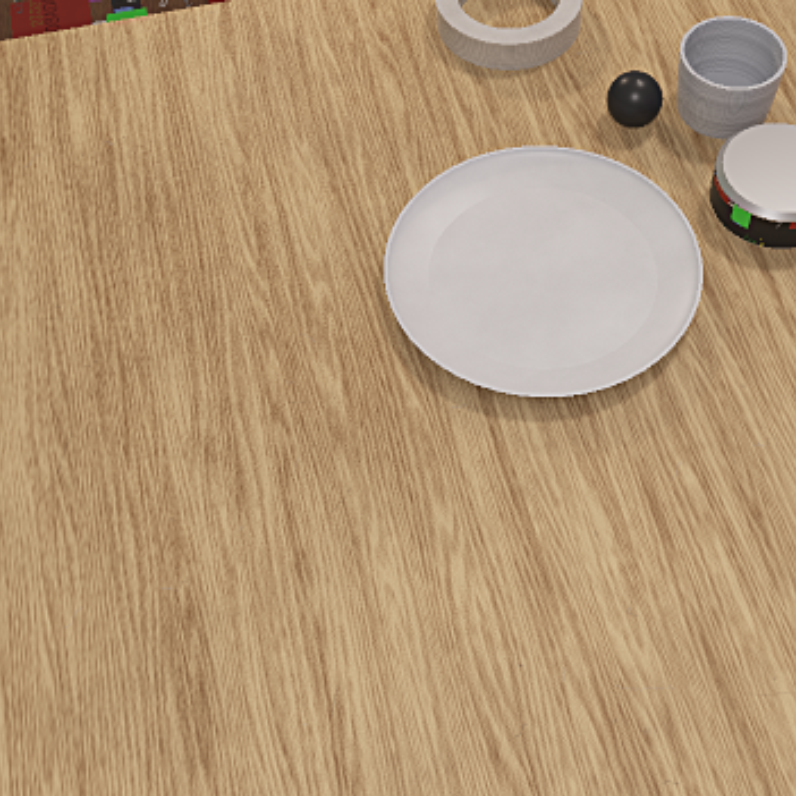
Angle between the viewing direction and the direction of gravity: 33°
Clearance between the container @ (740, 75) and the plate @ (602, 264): 7 cm
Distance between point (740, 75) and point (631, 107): 10 cm
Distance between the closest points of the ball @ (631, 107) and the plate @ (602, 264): 3 cm
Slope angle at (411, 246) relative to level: 21°
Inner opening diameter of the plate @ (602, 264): 20 cm
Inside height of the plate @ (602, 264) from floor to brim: 1 cm
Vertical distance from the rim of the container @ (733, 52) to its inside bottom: 4 cm
